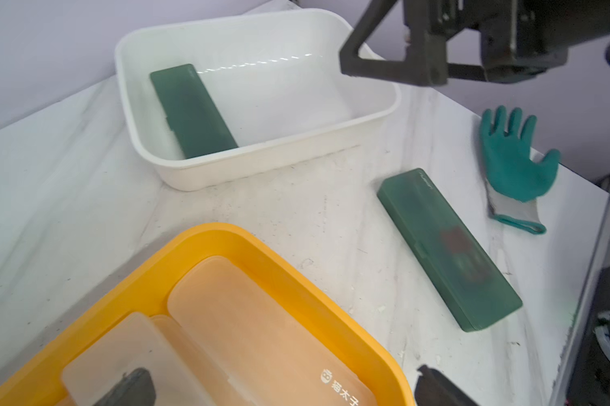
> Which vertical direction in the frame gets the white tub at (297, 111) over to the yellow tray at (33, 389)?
down
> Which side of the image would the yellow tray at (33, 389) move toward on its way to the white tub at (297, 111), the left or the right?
right
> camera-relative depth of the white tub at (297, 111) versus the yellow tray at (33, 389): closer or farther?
farther
